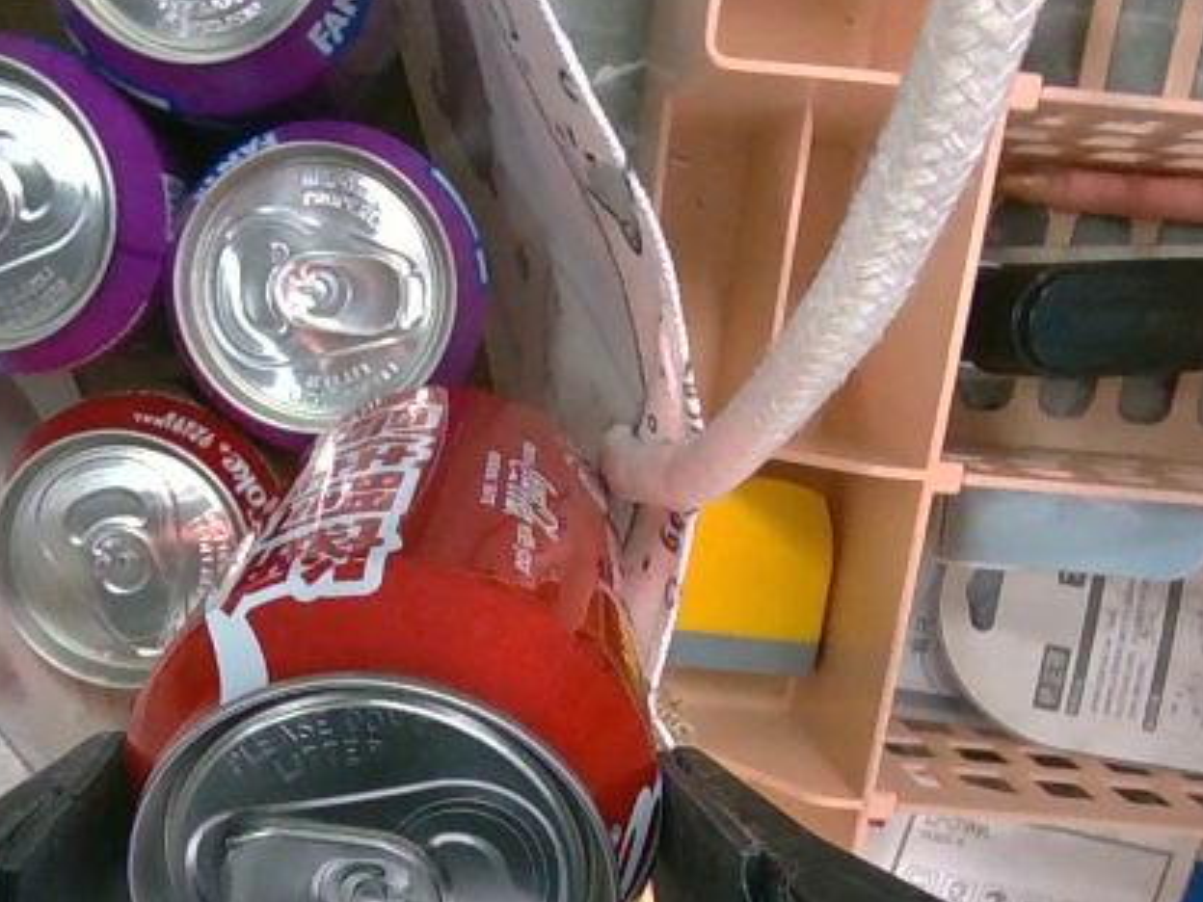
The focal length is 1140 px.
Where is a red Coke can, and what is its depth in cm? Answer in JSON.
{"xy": [391, 747], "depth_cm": 11.8}
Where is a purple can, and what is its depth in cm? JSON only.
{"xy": [7, 195], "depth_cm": 21.2}
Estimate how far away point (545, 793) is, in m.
0.12
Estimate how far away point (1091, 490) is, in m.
0.25
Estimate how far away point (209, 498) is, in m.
0.23
